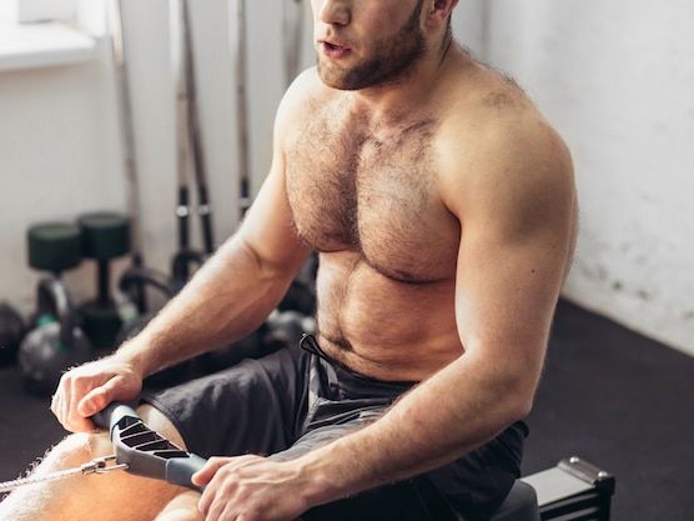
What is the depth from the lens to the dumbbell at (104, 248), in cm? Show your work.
Opposite edges: (103, 211), (103, 349)
Actual span parallel to the image plane ~ 38.8 cm
Span in pixels = 349 - 211 = 138 px
Focal length ~ 1260 px
Distance from the camera = focal length * actual span / span in pixels = 1260 * 38.8 / 138 = 354.3 cm
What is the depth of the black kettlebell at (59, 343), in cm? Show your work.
Opposite edges: (49, 275), (49, 395)
Actual span parallel to the image plane ~ 31.1 cm
Span in pixels = 395 - 275 = 120 px
Distance from the camera = focal length * actual span / span in pixels = 1260 * 31.1 / 120 = 326.6 cm
